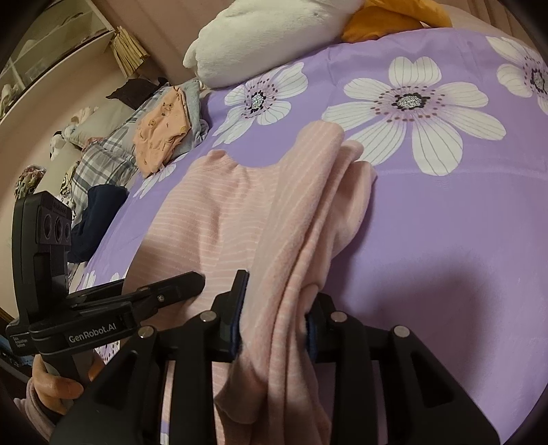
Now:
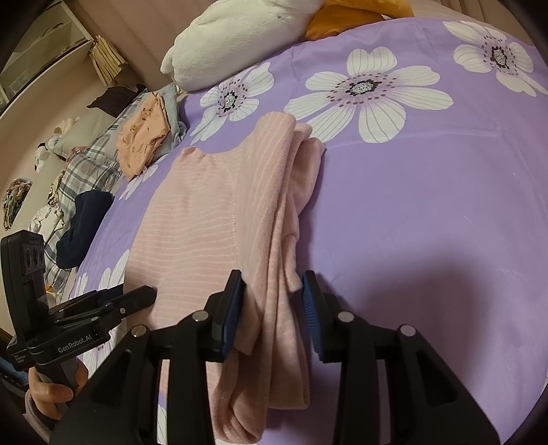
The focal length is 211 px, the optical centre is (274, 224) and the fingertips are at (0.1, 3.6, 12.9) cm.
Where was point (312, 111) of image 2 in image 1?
[356, 123]
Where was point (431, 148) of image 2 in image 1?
[490, 187]
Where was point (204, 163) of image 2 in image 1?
[235, 174]
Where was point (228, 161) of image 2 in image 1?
[265, 179]
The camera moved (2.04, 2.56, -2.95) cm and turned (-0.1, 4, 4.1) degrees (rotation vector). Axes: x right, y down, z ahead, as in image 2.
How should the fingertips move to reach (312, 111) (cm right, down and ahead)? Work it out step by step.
In image 1: (356, 123)
Lens distortion: too large to triangulate
Estimated depth: about 24.3 cm
Right of the camera: about 4.9 cm
Down from the camera: about -14.7 cm
From the fingertips = (right, down, depth) - fingertips = (4.9, -14.7, 24.3) - (0.1, 3.6, 12.9) = (4.8, -18.3, 11.4) cm
Between the fingers? no
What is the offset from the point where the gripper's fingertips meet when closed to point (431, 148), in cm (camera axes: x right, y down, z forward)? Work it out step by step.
In image 1: (490, 187)
Lens distortion: too large to triangulate
Estimated depth: about 13.0 cm
Right of the camera: about 12.9 cm
Down from the camera: about -6.3 cm
From the fingertips = (right, down, depth) - fingertips = (12.9, -6.3, 13.0) - (0.1, 3.6, 12.9) = (12.8, -9.9, 0.1) cm
Between the fingers? no
